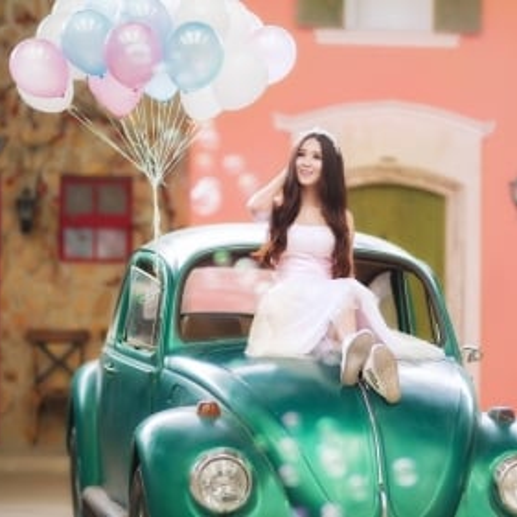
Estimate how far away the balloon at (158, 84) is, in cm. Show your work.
Edges: (165, 65), (148, 95)
Actual span ≈ 21.6 cm
Span in the image = √((165 - 148)² + (95 - 65)²) = 34 px
Focal length ≈ 1790 px
Distance from the camera = focal length × actual span / span in the image = 1790 × 21.6 / 34 = 1137.2 cm
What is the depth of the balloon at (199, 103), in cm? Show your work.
Edges: (194, 90), (207, 120)
Actual span ≈ 20.7 cm
Span in the image = √((207 - 194)² + (120 - 90)²) = 33 px
Distance from the camera = focal length × actual span / span in the image = 1790 × 20.7 / 33 = 1122.8 cm
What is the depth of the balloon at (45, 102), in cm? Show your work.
Edges: (20, 97), (74, 92)
Actual span ≈ 34.9 cm
Span in the image = √((74 - 20)² + (97 - 92)²) = 54 px
Distance from the camera = focal length × actual span / span in the image = 1790 × 34.9 / 54 = 1156.9 cm
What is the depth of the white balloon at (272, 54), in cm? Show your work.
Edges: (263, 26), (284, 78)
Actual span ≈ 35.7 cm
Span in the image = √((284 - 263)² + (78 - 26)²) = 56 px
Distance from the camera = focal length × actual span / span in the image = 1790 × 35.7 / 56 = 1141.1 cm
